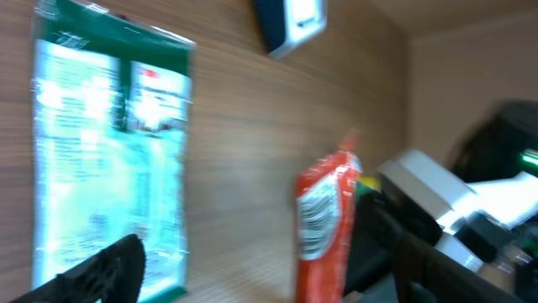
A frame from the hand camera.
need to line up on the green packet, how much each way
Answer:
Shift it 145 millimetres left and 20 millimetres up.
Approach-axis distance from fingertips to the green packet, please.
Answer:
185 millimetres along the approach axis.
